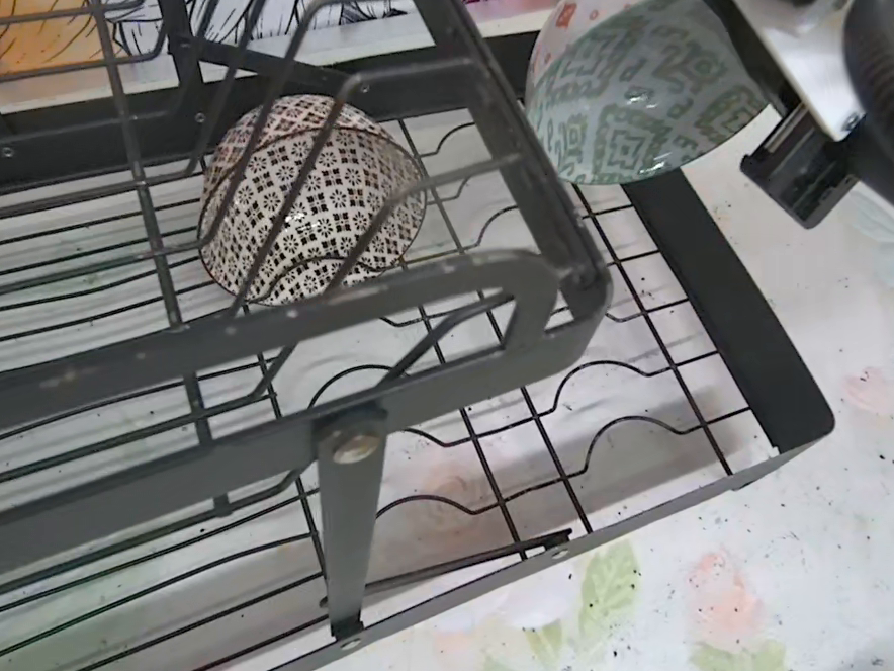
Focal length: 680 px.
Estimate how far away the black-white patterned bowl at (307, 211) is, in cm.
31.9
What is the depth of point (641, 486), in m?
0.380
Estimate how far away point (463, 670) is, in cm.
32.6
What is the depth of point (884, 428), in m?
0.431
